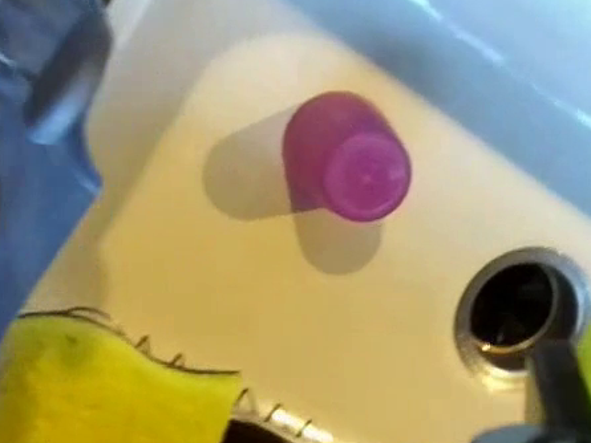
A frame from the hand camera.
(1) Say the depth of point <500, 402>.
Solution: roughly 0.727 metres
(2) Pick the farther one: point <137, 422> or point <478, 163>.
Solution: point <478, 163>
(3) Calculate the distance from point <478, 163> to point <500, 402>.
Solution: roughly 0.189 metres
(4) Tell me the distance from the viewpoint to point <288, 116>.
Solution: roughly 0.645 metres
